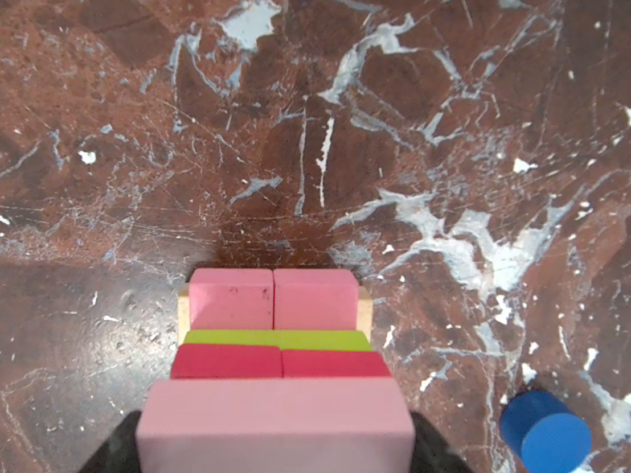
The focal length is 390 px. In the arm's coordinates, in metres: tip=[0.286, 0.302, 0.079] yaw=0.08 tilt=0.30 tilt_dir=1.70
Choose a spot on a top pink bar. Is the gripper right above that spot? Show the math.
Top pink bar: at (275, 451)
Where the gripper would land: (265, 430)
Error right in the picture ≈ 0.002 m
Error up in the picture ≈ 0.003 m
Picture right, in the arm's axes = (cos(yaw), sin(yaw)) = (cos(0.08), sin(0.08)) = (0.997, 0.080)
Picture up, in the arm's axes = (-sin(yaw), cos(yaw)) = (-0.080, 0.997)
Move = error right × picture right + error up × picture up = 0.002 × (0.997, 0.080) + 0.003 × (-0.080, 0.997) = (0.002, 0.003) m
Target = tip + move = (0.286, 0.302) + (0.002, 0.003) = (0.288, 0.305) m
Length of the move = √(0.002² + 0.003²) = 0.004 m
Lined up (within 0.02 m)? 0.004 < 0.02, so yes
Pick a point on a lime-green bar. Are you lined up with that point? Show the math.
Lime-green bar: at (275, 340)
Where the gripper would land: (265, 430)
Error right in the picture ≈ 0.003 m
Error up in the picture ≈ 0.007 m
Picture right, in the arm's axes = (cos(yaw), sin(yaw)) = (cos(0.08), sin(0.08)) = (0.997, 0.080)
Picture up, in the arm's axes = (-sin(yaw), cos(yaw)) = (-0.080, 0.997)
Move = error right × picture right + error up × picture up = 0.003 × (0.997, 0.080) + 0.007 × (-0.080, 0.997) = (0.002, 0.007) m
Target = tip + move = (0.286, 0.302) + (0.002, 0.007) = (0.288, 0.309) m
Length of the move = √(0.002² + 0.007²) = 0.007 m
Lined up (within 0.02 m)? 0.007 < 0.02, so yes
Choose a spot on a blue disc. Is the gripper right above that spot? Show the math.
Blue disc: at (544, 434)
Where the gripper would land: (265, 430)
Error right in the picture ≈ 0.116 m
Error up in the picture ≈ -0.046 m
Picture right, in the arm's axes = (cos(yaw), sin(yaw)) = (cos(0.08), sin(0.08)) = (0.997, 0.080)
Picture up, in the arm's axes = (-sin(yaw), cos(yaw)) = (-0.080, 0.997)
Move = error right × picture right + error up × picture up = 0.116 × (0.997, 0.080) + (-0.046) × (-0.080, 0.997) = (0.119, -0.037) m
Target = tip + move = (0.286, 0.302) + (0.119, -0.037) = (0.405, 0.265) m
Length of the move = √(0.119² + (-0.037)²) = 0.125 m
Lined up (within 0.02 m)? 0.125 ≥ 0.02, so no
